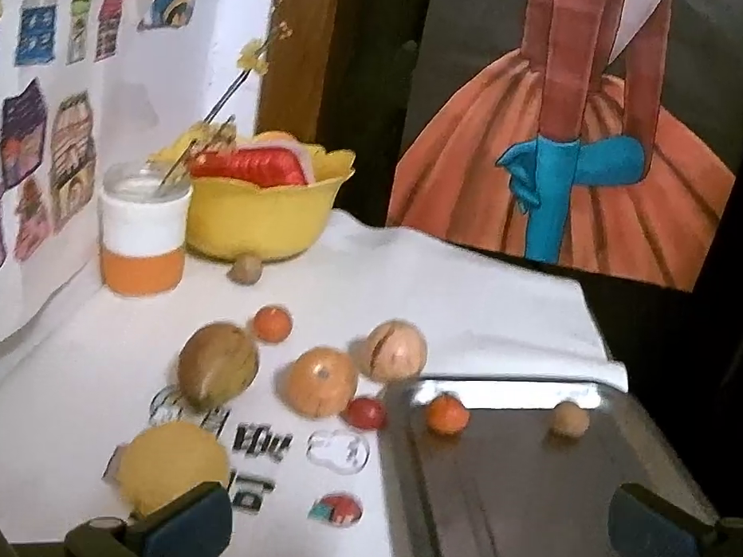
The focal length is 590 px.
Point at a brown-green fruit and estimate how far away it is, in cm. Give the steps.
Location: (218, 362)
Endpoints: (193, 335), (239, 395)
Size in the image = √((239 − 193)² + (395 − 335)²) = 76 px
Real size ≈ 5.0 cm
Distance = focal length × real size ÷ size in the image = 590 × 5.0 ÷ 76 = 38.8 cm
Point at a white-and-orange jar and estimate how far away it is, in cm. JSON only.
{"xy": [144, 237], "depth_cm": 45.5}
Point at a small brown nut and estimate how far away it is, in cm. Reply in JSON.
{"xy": [245, 268], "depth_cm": 53.6}
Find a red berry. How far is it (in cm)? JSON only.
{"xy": [364, 412], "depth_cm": 39.3}
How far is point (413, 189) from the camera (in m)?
0.95
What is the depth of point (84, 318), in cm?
43.9
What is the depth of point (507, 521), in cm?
34.5
